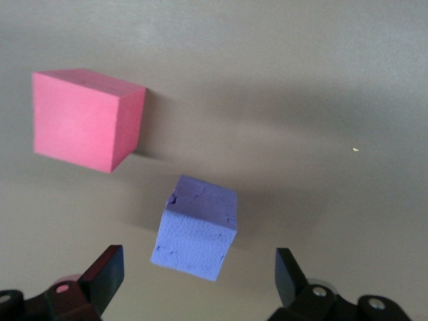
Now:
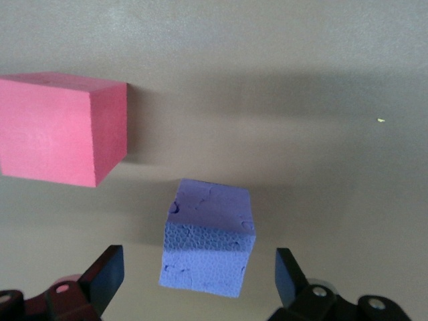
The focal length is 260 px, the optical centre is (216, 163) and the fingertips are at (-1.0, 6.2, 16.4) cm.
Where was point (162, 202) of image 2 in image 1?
[161, 192]
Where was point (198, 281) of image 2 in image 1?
[184, 263]
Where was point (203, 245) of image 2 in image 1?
[192, 233]
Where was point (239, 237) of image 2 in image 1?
[223, 230]
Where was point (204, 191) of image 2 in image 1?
[199, 188]
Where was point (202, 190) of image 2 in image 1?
[197, 187]
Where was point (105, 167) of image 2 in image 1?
[120, 157]
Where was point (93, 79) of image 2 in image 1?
[119, 82]
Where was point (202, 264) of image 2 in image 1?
[189, 249]
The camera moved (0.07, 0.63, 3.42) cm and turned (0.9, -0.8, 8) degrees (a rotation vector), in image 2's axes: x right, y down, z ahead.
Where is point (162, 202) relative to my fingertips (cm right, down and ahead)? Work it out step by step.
Same point in image 1: (161, 192)
Lens distortion: small
With the camera's turn undone = (161, 192) rotated by (-0.9, 0.8, -8) degrees = (170, 203)
Parallax in x = 170 − 162 = 8 px, too small to triangulate
Depth ≈ 23.3 cm
Right of the camera = (x − centre x) × depth / focal length = (162 − 216) × 23.3 / 260 = -4.8 cm
Down from the camera = (y − centre y) × depth / focal length = (202 − 163) × 23.3 / 260 = 3.5 cm
From the fingertips = (right, down, depth) − fingertips = (-4.8, 3.5, 23.3) − (-1.0, 6.2, 16.4) = (-3.8, -2.7, 6.9) cm
Would closing now pinch that exact spot? no
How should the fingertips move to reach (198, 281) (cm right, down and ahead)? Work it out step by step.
Same point in image 1: (184, 263)
Lens distortion: small, but the parallax is too slight for a reliable depth
Depth ≈ 18.7 cm
Right of the camera = (x − centre x) × depth / focal length = (198 − 216) × 18.7 / 260 = -1.3 cm
Down from the camera = (y − centre y) × depth / focal length = (281 − 163) × 18.7 / 260 = 8.5 cm
From the fingertips = (right, down, depth) − fingertips = (-1.3, 8.5, 18.7) − (-1.0, 6.2, 16.4) = (-0.3, 2.3, 2.3) cm
Would closing now pinch that exact spot? no
